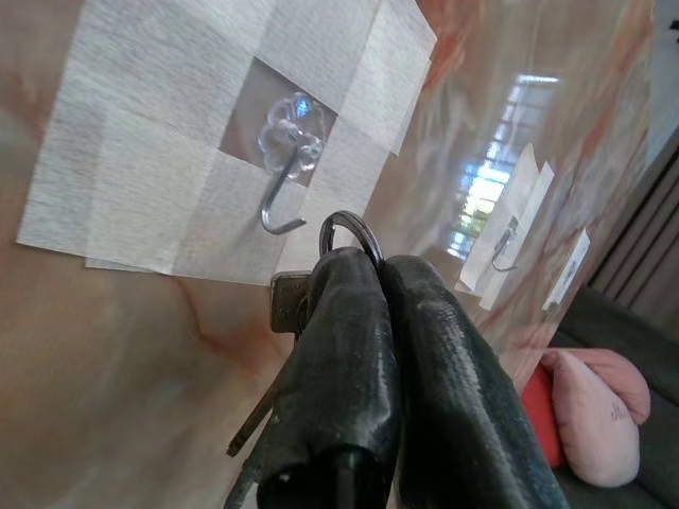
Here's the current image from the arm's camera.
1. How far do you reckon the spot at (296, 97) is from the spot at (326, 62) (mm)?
I'd say 13 millimetres.
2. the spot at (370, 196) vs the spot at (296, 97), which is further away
It's the spot at (370, 196).
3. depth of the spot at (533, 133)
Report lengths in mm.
I'd estimate 247 millimetres.
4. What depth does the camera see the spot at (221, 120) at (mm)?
102 millimetres, roughly.
